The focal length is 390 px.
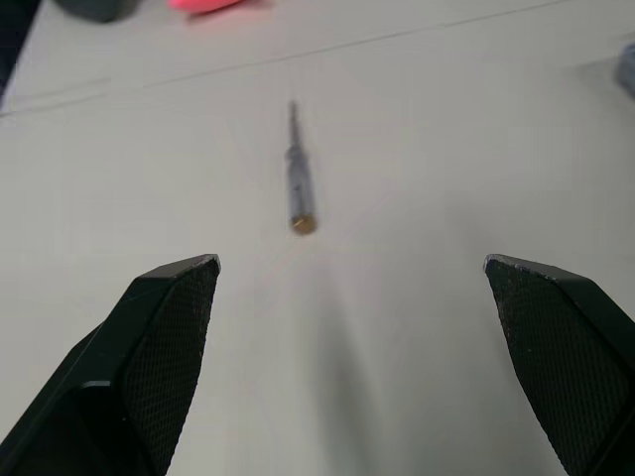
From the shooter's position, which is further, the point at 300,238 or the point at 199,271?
the point at 300,238

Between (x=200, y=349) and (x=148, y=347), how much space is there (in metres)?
0.03

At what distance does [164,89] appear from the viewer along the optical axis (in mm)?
317

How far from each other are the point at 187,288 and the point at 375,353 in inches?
4.48

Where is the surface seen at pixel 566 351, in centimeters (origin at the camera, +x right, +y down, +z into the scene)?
(4.3, 2.1, 7.0)

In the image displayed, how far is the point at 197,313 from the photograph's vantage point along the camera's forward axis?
3.40 inches

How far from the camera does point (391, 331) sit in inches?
6.94

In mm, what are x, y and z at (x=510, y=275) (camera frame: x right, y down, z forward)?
(43, 9, 90)

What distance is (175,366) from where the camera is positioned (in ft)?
0.24

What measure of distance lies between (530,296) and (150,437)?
0.08m

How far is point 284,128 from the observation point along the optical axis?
0.27 meters

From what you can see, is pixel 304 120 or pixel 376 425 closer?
pixel 376 425

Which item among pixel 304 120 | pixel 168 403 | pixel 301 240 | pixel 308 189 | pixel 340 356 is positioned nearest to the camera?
pixel 168 403

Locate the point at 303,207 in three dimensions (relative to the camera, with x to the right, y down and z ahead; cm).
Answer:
(-1.2, -1.6, 22.6)

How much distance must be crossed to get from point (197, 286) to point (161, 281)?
0.01 meters

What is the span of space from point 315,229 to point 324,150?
0.07 metres

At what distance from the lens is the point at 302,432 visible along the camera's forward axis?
0.15 m

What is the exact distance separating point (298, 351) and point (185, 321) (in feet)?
0.33

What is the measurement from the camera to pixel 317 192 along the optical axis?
232mm

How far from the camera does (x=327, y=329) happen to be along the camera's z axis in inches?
7.08

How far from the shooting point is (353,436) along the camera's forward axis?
153 mm

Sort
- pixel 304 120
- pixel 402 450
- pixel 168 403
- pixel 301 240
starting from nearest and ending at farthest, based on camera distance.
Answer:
1. pixel 168 403
2. pixel 402 450
3. pixel 301 240
4. pixel 304 120

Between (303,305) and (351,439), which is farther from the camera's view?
(303,305)
